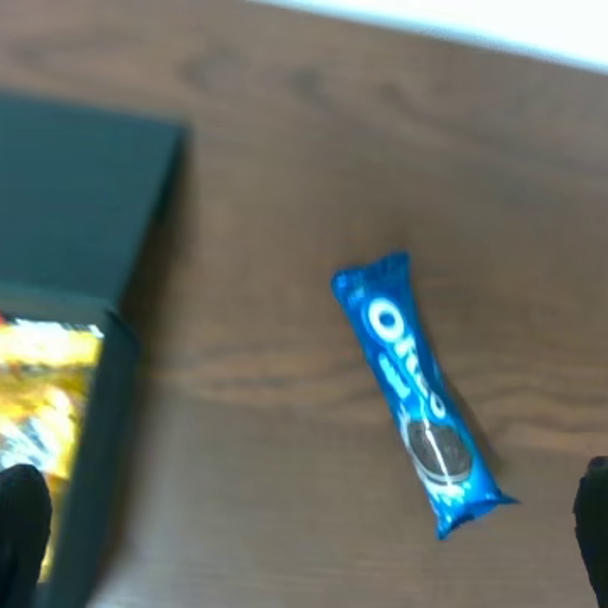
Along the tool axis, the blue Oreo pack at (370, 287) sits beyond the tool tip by 268 mm.
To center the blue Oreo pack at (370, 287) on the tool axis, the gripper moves 41 mm to the right and 74 mm down.
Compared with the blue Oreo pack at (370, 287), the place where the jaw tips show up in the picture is lower.
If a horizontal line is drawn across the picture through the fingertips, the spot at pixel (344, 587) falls below it.
